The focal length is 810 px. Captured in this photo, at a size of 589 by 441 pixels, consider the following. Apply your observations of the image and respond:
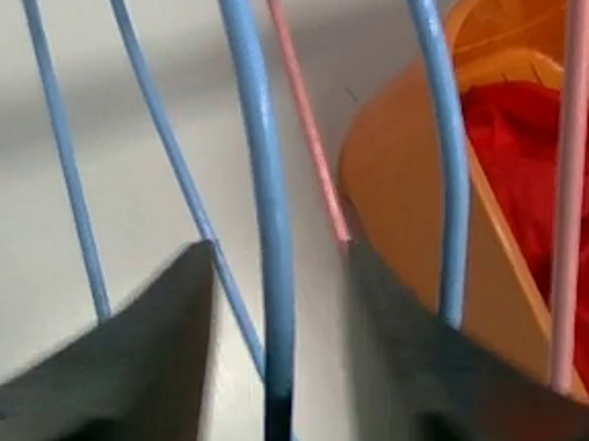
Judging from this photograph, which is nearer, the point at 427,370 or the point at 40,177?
the point at 427,370

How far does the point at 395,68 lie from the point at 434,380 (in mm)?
551

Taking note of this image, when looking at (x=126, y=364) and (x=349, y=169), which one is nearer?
(x=126, y=364)

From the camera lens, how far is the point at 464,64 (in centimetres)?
60.0

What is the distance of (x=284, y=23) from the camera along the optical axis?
1.889 ft

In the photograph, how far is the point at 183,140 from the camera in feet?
1.74

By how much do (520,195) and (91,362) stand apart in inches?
17.28

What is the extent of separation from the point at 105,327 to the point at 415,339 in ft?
0.13

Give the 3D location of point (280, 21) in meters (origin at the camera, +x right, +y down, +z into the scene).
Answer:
(-0.011, -0.144, 0.575)

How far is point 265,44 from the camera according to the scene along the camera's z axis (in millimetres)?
573

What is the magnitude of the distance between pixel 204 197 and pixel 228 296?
0.217 ft

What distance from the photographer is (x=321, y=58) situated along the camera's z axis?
59.0cm

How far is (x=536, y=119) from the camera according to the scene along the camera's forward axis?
21.14 inches

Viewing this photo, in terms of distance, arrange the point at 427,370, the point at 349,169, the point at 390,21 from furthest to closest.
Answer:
1. the point at 390,21
2. the point at 349,169
3. the point at 427,370

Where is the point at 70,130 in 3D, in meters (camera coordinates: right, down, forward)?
(-0.141, -0.057, 0.502)

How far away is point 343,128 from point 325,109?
19 millimetres

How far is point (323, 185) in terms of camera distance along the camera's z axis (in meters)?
0.55

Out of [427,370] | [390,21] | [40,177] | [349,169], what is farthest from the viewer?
[390,21]

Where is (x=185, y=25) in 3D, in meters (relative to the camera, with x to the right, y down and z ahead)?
(-0.076, -0.136, 0.551)

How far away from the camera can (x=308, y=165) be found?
22.22 inches

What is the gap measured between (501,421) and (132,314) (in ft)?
0.17

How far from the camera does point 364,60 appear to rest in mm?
606
